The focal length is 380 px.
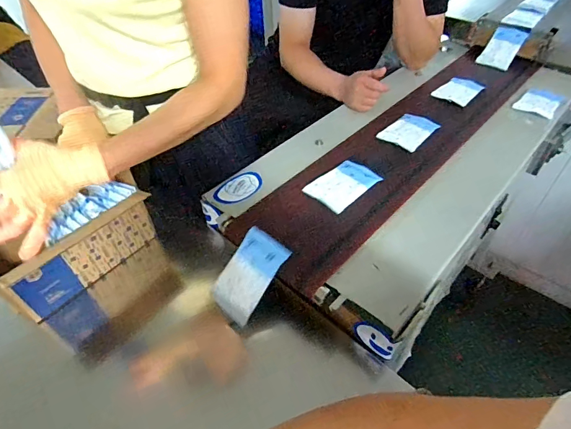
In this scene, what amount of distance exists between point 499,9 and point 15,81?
1787 mm

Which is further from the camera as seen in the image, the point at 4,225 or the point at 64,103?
the point at 64,103

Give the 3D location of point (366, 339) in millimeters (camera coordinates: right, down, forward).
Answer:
(124, 193, 574)

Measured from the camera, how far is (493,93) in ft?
3.12

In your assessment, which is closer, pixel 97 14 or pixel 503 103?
pixel 97 14

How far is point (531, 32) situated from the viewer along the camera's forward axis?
3.379 ft

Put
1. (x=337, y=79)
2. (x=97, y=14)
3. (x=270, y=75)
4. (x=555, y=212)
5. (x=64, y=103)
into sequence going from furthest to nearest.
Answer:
1. (x=555, y=212)
2. (x=270, y=75)
3. (x=337, y=79)
4. (x=64, y=103)
5. (x=97, y=14)

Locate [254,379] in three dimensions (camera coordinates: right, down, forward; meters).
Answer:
(-0.092, 0.495, 1.126)

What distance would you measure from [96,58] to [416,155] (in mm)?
589

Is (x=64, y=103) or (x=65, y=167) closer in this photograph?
(x=65, y=167)

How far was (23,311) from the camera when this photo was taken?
2.052 feet

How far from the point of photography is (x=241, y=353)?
1123mm

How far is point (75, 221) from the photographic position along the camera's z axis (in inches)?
24.46

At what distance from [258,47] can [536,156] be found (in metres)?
0.85

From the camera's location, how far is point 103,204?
657 millimetres

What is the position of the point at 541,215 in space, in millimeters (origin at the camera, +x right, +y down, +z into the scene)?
(971, 3, 1403)

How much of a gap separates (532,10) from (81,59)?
1.23 meters

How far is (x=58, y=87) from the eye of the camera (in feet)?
2.18

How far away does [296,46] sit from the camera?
1.01 metres

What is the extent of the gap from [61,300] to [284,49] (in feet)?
2.65

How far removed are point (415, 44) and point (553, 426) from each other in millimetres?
929

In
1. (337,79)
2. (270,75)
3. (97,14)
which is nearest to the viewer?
(97,14)

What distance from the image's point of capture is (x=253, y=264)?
60.0cm
